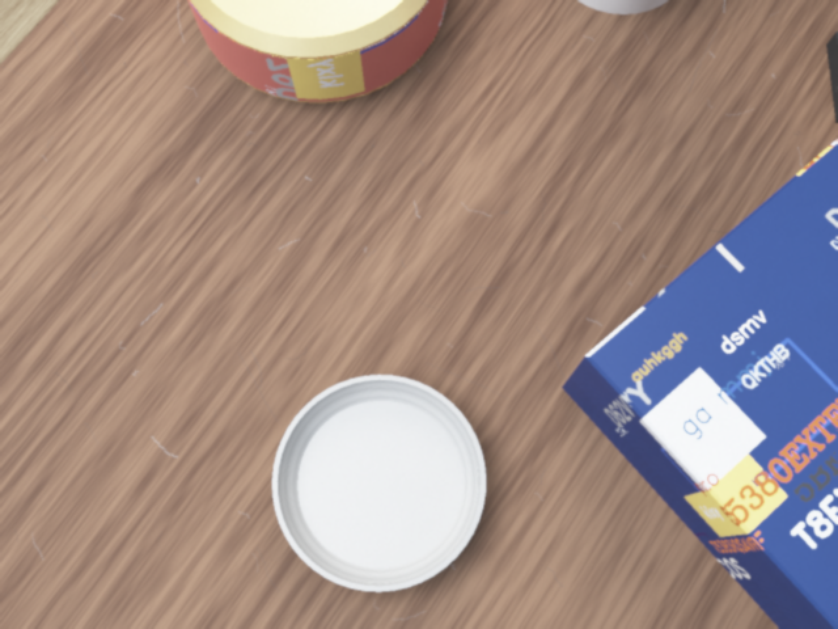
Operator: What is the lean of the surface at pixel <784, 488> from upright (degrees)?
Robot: roughly 90°
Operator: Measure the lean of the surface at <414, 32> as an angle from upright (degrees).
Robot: roughly 0°
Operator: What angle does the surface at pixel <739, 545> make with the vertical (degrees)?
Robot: roughly 0°
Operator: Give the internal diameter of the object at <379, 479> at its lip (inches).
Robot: roughly 2.2 inches
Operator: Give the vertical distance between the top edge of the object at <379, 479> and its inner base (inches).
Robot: roughly 0.3 inches
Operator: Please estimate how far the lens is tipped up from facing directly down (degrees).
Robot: roughly 16°
